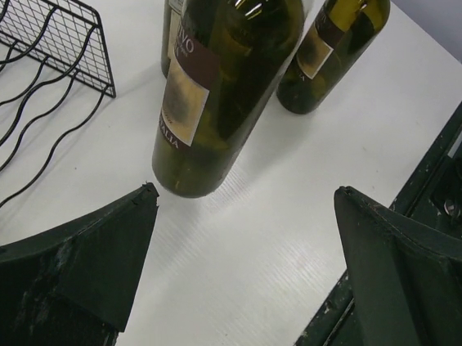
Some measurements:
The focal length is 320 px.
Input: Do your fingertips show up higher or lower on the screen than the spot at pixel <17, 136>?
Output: lower
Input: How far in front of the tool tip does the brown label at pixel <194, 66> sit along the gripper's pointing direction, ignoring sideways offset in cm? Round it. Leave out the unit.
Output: 9
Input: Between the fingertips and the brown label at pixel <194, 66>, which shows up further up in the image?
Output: the brown label at pixel <194, 66>
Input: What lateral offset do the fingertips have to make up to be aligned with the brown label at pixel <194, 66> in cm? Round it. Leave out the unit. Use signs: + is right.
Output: -3
